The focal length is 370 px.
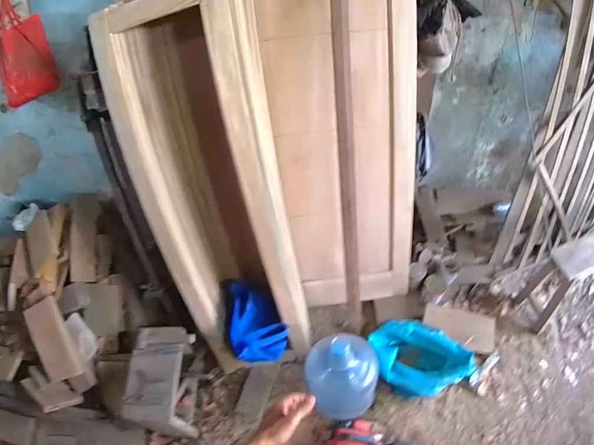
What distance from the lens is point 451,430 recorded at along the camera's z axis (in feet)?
4.090

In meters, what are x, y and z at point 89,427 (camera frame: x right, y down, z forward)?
(-1.033, 0.908, 1.313)

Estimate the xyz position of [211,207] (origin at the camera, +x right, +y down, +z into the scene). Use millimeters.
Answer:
(-334, -60, 1394)

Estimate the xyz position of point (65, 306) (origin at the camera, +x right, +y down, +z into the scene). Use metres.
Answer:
(-1.154, 0.362, 1.485)

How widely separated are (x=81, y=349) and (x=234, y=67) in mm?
1367

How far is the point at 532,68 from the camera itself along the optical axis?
121.8 cm

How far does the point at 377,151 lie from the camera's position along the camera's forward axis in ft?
4.164

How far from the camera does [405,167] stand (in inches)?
51.13

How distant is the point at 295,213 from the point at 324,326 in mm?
597

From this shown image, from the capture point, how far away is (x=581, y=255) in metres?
1.209

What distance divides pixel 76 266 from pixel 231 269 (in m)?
0.801

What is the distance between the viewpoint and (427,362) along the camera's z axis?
1.410 metres

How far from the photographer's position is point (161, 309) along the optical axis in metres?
1.664

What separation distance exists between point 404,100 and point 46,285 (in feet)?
5.654

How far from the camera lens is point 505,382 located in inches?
53.67

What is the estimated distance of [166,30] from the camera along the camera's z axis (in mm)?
1016

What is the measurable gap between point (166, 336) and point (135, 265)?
1.273 ft

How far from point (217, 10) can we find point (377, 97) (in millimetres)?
605
